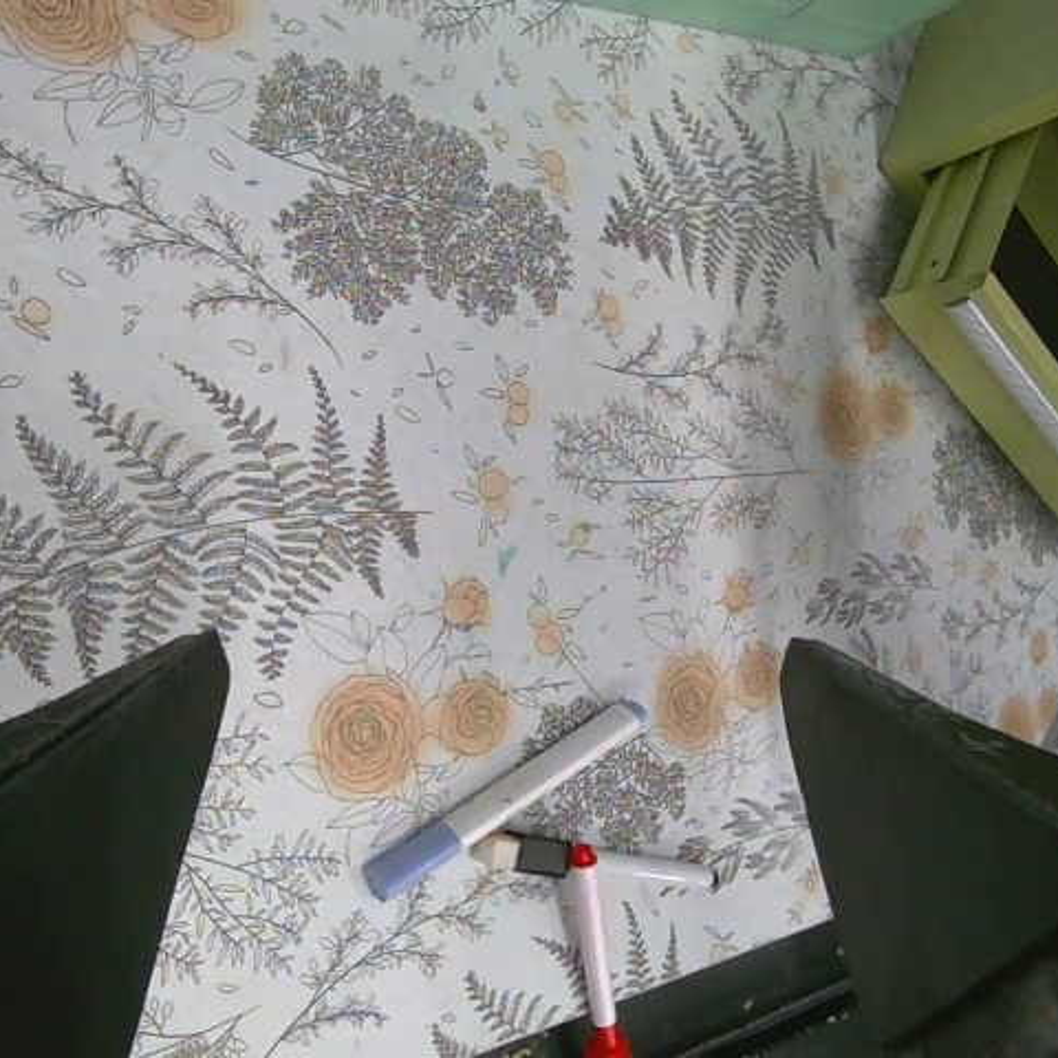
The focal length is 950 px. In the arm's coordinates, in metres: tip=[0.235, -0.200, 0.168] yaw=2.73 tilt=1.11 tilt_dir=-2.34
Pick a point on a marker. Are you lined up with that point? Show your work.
Marker: pixel (422, 854)
Spot straight below the gripper: (191, 655)
Gap right in the picture ≈ 0.073 m
Gap up in the picture ≈ -0.063 m
Picture right, in the arm's axes = (cos(yaw), sin(yaw)) = (cos(2.73), sin(2.73)) = (-0.916, 0.400)
Picture up, in the arm's axes = (-sin(yaw), cos(yaw)) = (-0.400, -0.916)
Move = gap right × picture right + gap up × picture up = 0.073 × (-0.916, 0.400) + (-0.063) × (-0.400, -0.916) = (-0.042, 0.087) m
Goal = tip + move = (0.235, -0.200) + (-0.042, 0.087) = (0.193, -0.113) m
Length of the move = √((-0.042)² + 0.087²) = 0.097 m
Lined up (within 0.02 m)? 0.097 ≥ 0.02, so no
